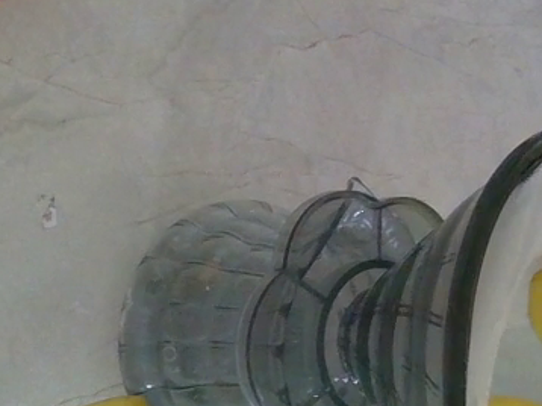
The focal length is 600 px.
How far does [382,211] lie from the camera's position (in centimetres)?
18.9

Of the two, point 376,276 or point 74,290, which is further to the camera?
point 74,290

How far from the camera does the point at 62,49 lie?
24.1 cm

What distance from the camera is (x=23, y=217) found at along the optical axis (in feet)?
0.743

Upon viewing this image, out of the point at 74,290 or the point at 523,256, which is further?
the point at 74,290

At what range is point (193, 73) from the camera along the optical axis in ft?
0.892

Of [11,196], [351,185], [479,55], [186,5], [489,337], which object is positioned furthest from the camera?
[479,55]

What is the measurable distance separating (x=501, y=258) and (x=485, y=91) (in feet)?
1.058

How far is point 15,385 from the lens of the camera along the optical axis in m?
0.218

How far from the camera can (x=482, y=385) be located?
93 mm

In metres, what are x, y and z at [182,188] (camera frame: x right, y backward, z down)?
(-0.038, -0.263, -0.006)

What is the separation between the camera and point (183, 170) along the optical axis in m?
0.264

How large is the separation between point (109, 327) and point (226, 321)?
7.1 cm

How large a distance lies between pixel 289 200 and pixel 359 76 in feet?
0.286

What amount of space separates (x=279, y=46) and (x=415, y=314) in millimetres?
212

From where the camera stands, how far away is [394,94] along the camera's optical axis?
0.343 meters

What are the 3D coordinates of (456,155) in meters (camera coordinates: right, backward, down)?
(0.117, -0.368, -0.030)

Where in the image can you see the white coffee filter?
(520,293)

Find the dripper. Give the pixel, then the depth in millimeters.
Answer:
(330,338), 169 millimeters
